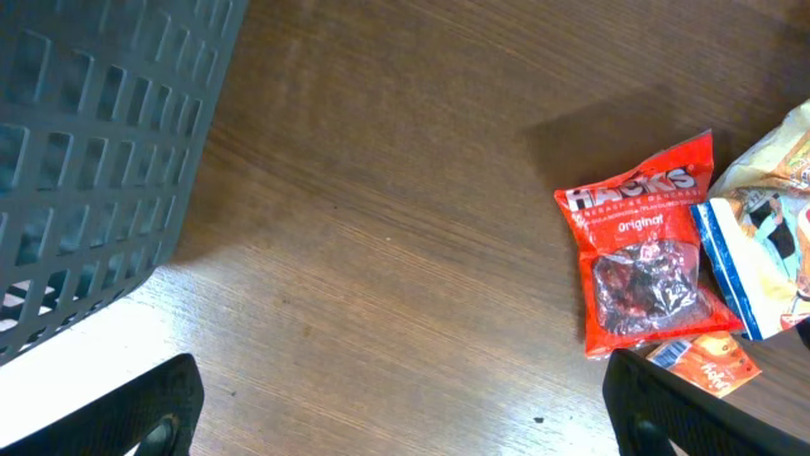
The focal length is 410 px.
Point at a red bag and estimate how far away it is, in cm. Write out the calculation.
Position in the image: (628, 217)
Edges: (633, 169), (666, 338)
Apparent size = sqrt((666 - 633)**2 + (338 - 169)**2) = 172 px
Real size ~ 13.2 cm
Depth = focal length * real size / apparent size = 410 * 13.2 / 172 = 31.5 cm
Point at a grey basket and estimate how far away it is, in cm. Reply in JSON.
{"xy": [114, 63], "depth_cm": 19.6}
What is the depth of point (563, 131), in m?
0.335
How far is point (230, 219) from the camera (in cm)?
35.4
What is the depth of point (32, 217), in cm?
18.1
